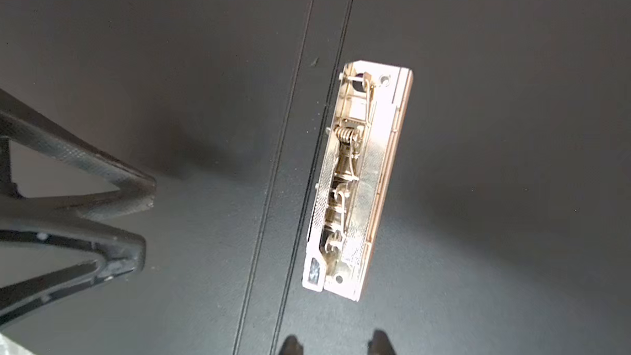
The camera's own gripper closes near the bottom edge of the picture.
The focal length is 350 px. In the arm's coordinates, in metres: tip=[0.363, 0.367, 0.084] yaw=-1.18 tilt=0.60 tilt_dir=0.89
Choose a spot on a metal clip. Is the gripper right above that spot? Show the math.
Metal clip: pixel (374, 86)
Spot straight below the gripper: (371, 280)
Gap right in the picture ~ 0.004 m
Gap up in the picture ~ 0.083 m
Picture right, in the arm's axes = (cos(yaw), sin(yaw)) = (cos(-1.18), sin(-1.18)) = (0.381, -0.925)
Picture up, in the arm's axes = (-sin(yaw), cos(yaw)) = (0.925, 0.381)
Move = gap right * picture right + gap up * picture up = 0.004 * (0.381, -0.925) + 0.083 * (0.925, 0.381) = (0.078, 0.028) m
New position = tip + move = (0.363, 0.367) + (0.078, 0.028) = (0.441, 0.395) m
Distance to move = sqrt(0.078**2 + 0.028**2) = 0.083 m
Lined up (within 0.02 m)? 0.083 >= 0.02, so no
